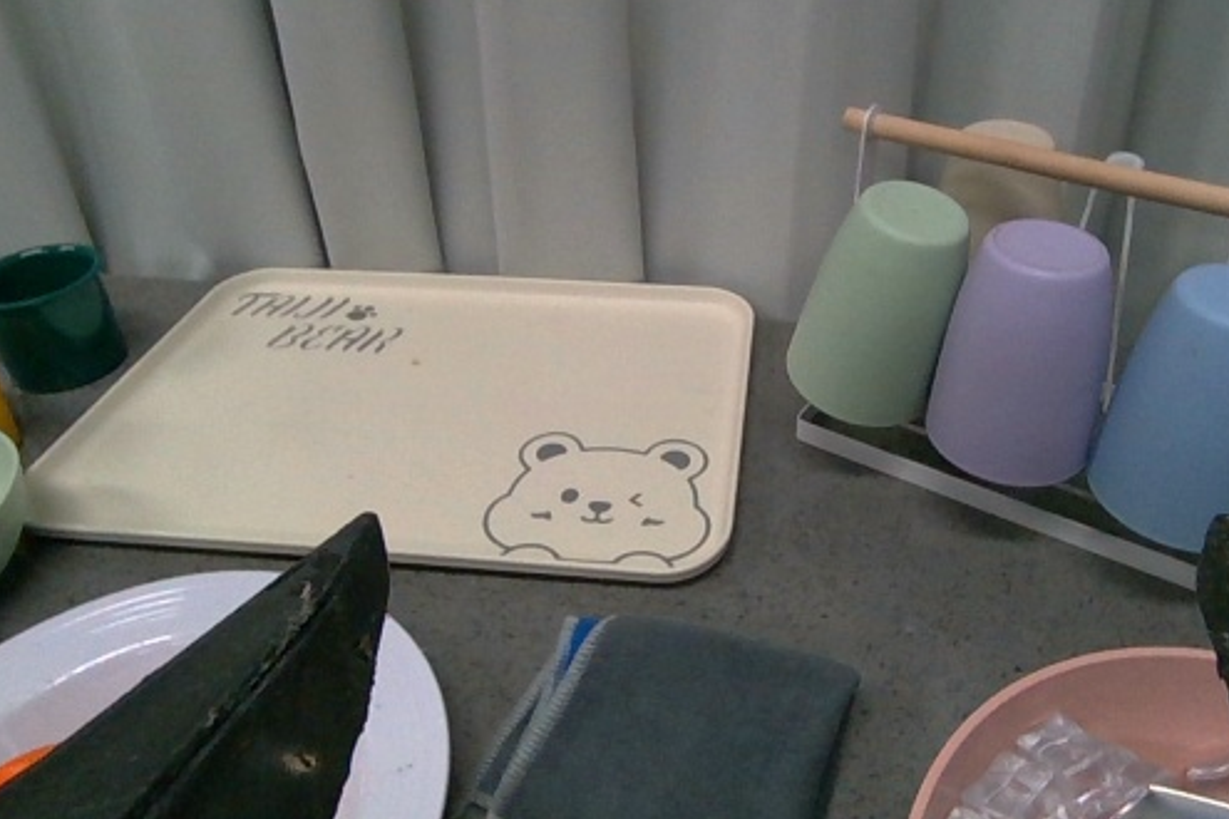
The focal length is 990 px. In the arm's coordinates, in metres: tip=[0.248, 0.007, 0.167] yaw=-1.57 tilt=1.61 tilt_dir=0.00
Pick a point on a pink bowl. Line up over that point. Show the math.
Pink bowl: pixel (1113, 703)
Going straight down, the gripper lands: below the picture
Error right in the picture ≈ 0.120 m
Error up in the picture ≈ 0.140 m
Picture right, in the arm's axes = (cos(yaw), sin(yaw)) = (cos(-1.57), sin(-1.57)) = (0.001, -1.000)
Picture up, in the arm's axes = (-sin(yaw), cos(yaw)) = (1.000, 0.001)
Move = error right * picture right + error up * picture up = 0.120 * (0.001, -1.000) + 0.140 * (1.000, 0.001) = (0.140, -0.120) m
Goal = tip + move = (0.248, 0.007) + (0.140, -0.120) = (0.388, -0.113) m
Distance to move = sqrt(0.140^2 + (-0.120)^2) = 0.184 m
Lined up to begin with (within 0.02 m)? 0.184 >= 0.02, so no
